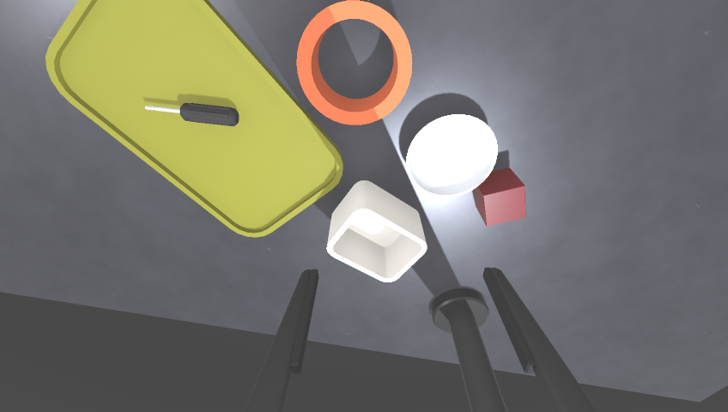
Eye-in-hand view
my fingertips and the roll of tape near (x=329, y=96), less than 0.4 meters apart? yes
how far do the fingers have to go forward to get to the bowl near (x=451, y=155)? roughly 0.261 meters
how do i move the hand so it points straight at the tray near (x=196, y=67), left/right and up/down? left by 0.186 meters / up by 0.036 meters
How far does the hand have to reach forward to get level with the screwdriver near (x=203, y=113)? roughly 0.238 meters
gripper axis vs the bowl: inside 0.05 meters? no
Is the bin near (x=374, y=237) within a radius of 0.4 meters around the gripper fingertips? yes
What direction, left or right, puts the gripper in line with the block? right
